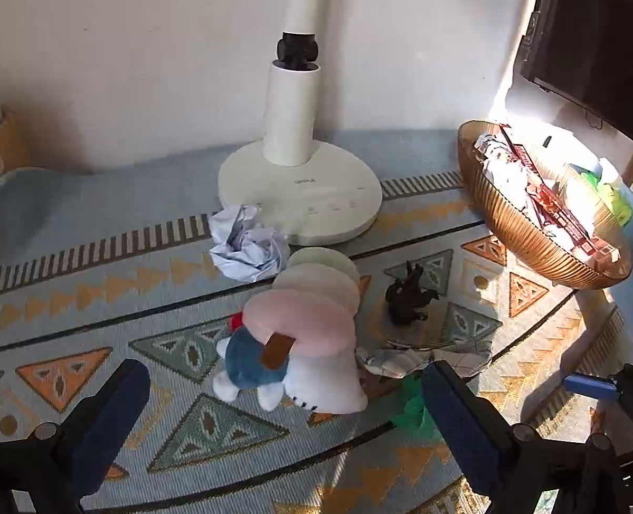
Q1. Distance between the patterned mat near x=234, y=492 and the dark figurine near x=408, y=294 please
(1) 7.9 cm
(2) 84.1 cm
(3) 38.2 cm
(4) 17.4 cm
A1. 4

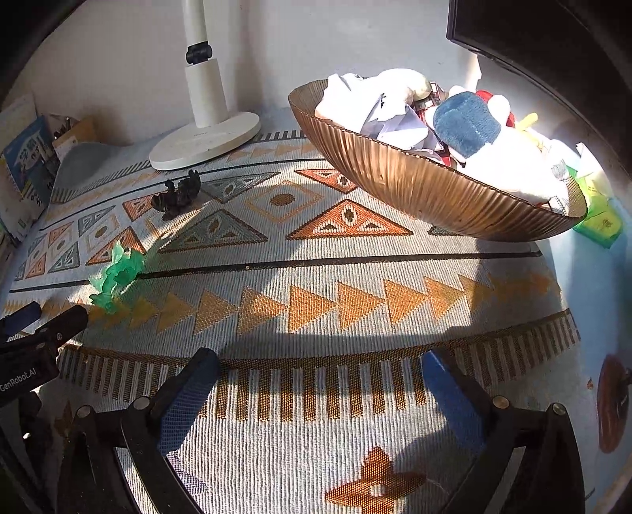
Q2. Distance between the ribbed copper bowl near x=426, y=186 and the spot at x=241, y=202 please
(1) 29.6 cm
(2) 14.1 cm
(3) 20.4 cm
(4) 42.9 cm
A2. 2

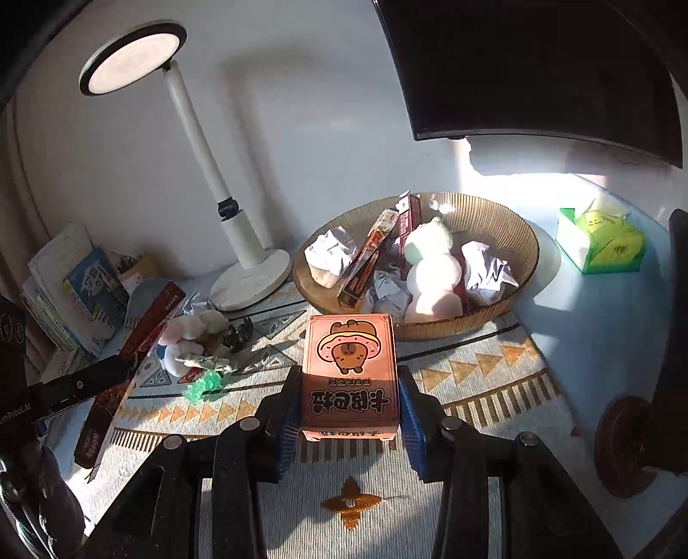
Q3. Distance between the white desk lamp near x=241, y=258 and the mat near x=473, y=370 please
(1) 23.3 cm
(2) 39.9 cm
A3. 2

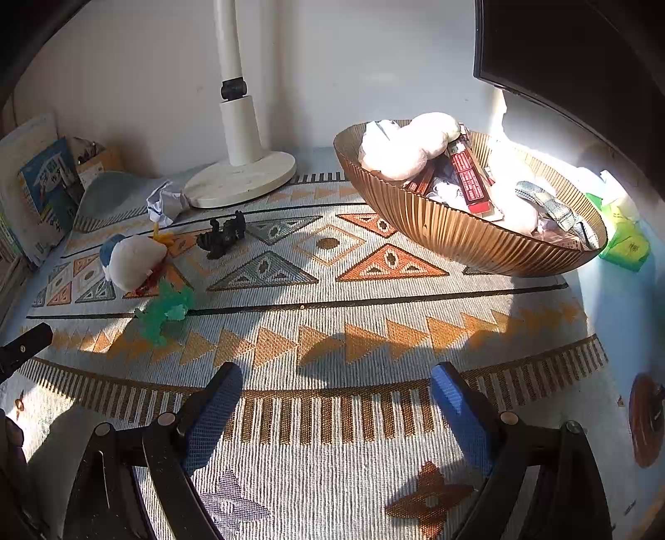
Q4. Distance between the plush toy near x=135, y=262 and the spot at x=151, y=326 please
(1) 6.9 cm
(2) 3.2 cm
A4. 1

